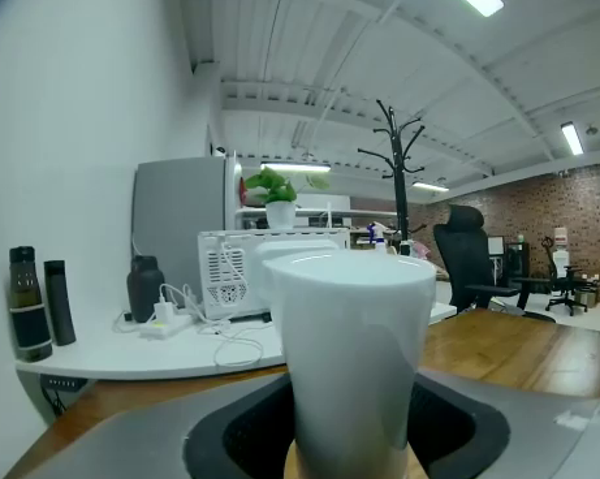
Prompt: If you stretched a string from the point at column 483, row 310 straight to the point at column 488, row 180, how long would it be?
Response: 453 cm

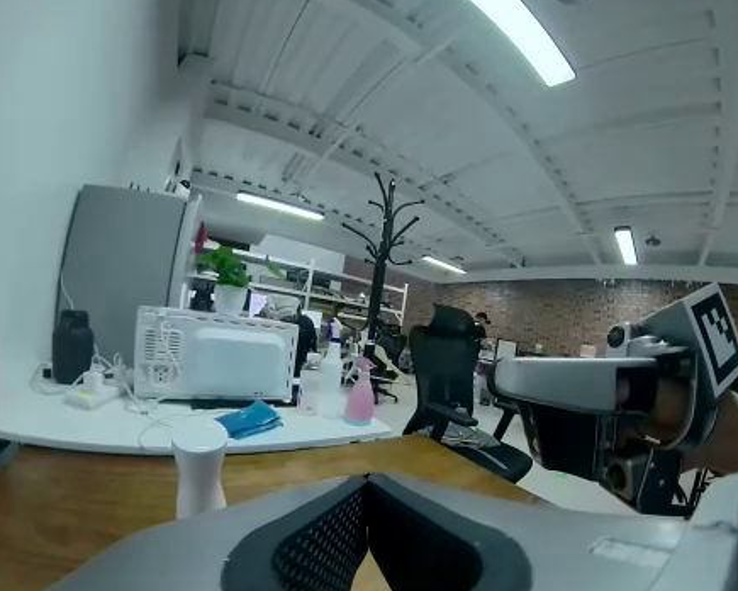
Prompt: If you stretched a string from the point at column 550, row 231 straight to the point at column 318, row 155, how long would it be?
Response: 321 cm

